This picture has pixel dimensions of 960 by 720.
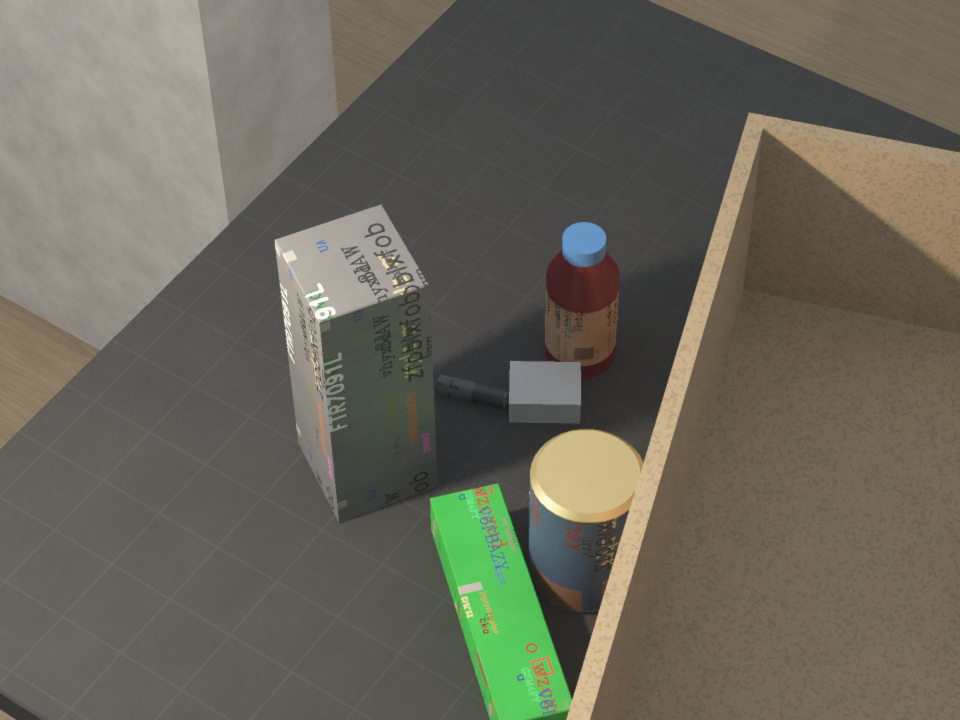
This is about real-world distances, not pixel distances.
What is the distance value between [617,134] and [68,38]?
2.651ft

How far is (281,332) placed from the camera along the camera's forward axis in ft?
5.40

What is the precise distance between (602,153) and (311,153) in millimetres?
229

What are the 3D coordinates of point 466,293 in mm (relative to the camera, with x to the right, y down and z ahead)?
(-10, -50, 1670)

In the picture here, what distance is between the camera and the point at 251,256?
1.70 metres

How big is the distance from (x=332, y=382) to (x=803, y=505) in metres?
0.35

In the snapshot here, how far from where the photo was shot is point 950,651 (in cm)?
146.4

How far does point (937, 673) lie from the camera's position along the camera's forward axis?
4.768ft

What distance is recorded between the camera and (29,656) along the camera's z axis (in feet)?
4.83

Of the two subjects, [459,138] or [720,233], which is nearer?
[720,233]

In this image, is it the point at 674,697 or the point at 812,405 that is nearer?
the point at 674,697

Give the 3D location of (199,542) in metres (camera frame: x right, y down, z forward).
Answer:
(-0.191, 0.124, 1.528)

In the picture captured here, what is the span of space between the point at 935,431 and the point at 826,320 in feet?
0.40

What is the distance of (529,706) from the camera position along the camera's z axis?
1.40 metres

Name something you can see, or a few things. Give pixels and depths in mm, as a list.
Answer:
- bottle [582,301]: 1551 mm
- box [360,360]: 1418 mm

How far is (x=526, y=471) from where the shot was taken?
1564mm

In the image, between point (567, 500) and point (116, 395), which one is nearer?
point (567, 500)

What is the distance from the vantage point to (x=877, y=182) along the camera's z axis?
1546mm
